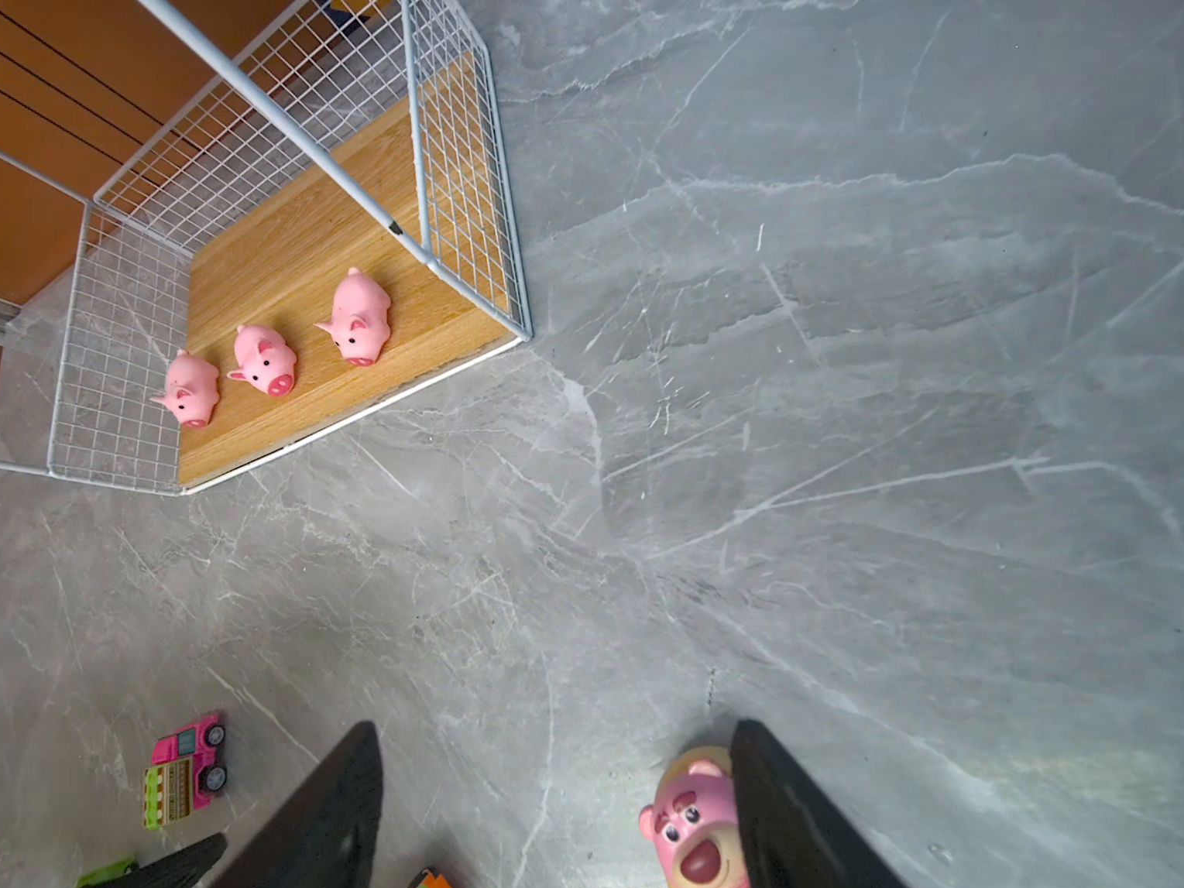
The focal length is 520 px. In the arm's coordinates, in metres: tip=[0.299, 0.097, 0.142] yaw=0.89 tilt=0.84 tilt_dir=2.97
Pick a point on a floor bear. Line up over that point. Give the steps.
Floor bear: pixel (694, 837)
Where the gripper would land: (706, 658)
Offset right in the image ≈ 0.001 m
Offset up in the image ≈ -0.047 m
Image right, in the arm's axes = (cos(yaw), sin(yaw)) = (cos(0.89), sin(0.89)) = (0.629, 0.777)
Image up, in the arm's axes = (-sin(yaw), cos(yaw)) = (-0.777, 0.629)
Move = offset right × image right + offset up × image up = 0.001 × (0.629, 0.777) + (-0.047) × (-0.777, 0.629) = (0.037, -0.029) m
Goal = tip + move = (0.299, 0.097) + (0.037, -0.029) = (0.336, 0.068) m
Length of the move = √(0.037² + (-0.029)²) = 0.047 m
Lined up to begin with (within 0.02 m)? 0.047 ≥ 0.02, so no
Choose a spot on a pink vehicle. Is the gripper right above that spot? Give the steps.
Pink vehicle: pixel (188, 769)
Where the gripper would land: (706, 658)
Offset right in the image ≈ -0.298 m
Offset up in the image ≈ -0.072 m
Image right, in the arm's axes = (cos(yaw), sin(yaw)) = (cos(0.89), sin(0.89)) = (0.629, 0.777)
Image up, in the arm's axes = (-sin(yaw), cos(yaw)) = (-0.777, 0.629)
Move = offset right × image right + offset up × image up = -0.298 × (0.629, 0.777) + (-0.072) × (-0.777, 0.629) = (-0.131, -0.277) m
Goal = tip + move = (0.299, 0.097) + (-0.131, -0.277) = (0.168, -0.180) m
Length of the move = √((-0.131)² + (-0.277)²) = 0.306 m
Lined up (within 0.02 m)? 0.306 ≥ 0.02, so no
